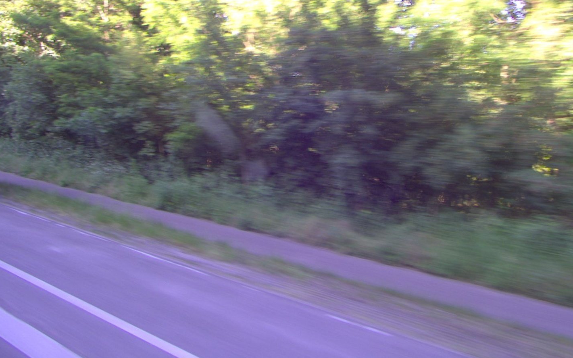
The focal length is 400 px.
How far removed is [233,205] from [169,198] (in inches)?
88.4

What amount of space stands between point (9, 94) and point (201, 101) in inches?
589

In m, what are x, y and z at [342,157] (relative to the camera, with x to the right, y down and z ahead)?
(1.33, -0.50, 9.44)

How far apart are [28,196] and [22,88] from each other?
8938 mm

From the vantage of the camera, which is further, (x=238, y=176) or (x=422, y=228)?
(x=238, y=176)

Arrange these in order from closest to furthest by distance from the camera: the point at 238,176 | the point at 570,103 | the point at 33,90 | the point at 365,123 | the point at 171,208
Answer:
the point at 570,103
the point at 365,123
the point at 171,208
the point at 238,176
the point at 33,90

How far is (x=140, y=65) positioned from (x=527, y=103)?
36.4 feet

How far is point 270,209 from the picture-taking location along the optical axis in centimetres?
1060

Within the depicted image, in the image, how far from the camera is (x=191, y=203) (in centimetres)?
1176

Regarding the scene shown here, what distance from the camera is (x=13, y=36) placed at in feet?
78.4

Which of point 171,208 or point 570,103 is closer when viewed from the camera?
point 570,103

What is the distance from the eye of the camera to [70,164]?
17.4 m

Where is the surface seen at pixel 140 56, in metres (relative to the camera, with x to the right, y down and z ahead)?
(-4.77, -3.88, 13.30)

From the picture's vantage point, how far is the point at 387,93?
9.46 metres

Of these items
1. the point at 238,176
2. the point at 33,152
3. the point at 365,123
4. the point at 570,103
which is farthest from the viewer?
the point at 33,152

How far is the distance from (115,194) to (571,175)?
12959mm

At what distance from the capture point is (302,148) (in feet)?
38.4

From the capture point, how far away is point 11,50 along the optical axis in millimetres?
23082

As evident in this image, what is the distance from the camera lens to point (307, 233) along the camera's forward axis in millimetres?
9573

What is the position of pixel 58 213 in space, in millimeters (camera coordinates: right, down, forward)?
(-5407, 787, 9702)

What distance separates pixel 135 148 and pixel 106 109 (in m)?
1.68

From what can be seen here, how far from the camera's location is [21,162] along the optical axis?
1840 centimetres

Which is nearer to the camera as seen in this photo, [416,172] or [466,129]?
[466,129]
